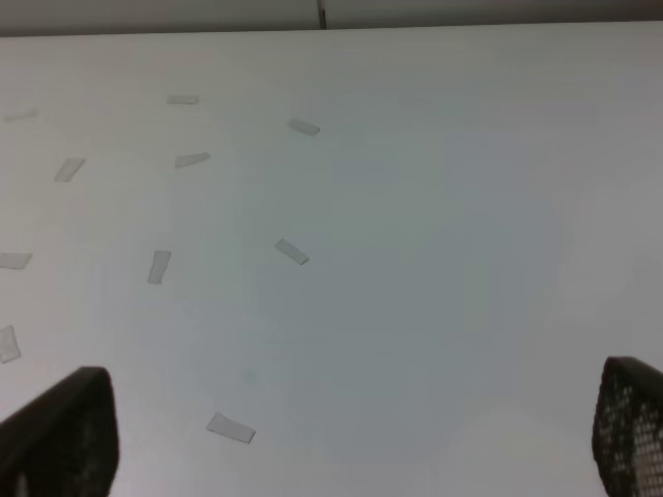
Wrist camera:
**Question:** What's the camera's distance to the surface at (205, 150), in meters? A rough figure will do. Digits only.
**Answer:** 0.54

**Question:** quick check: the surface at (222, 96) or the surface at (464, 297) closer to cam?
**Answer:** surface at (464, 297)

**Question:** Next: the surface at (236, 370) or the surface at (66, 24), which is closer to the camera?
**Answer:** surface at (236, 370)

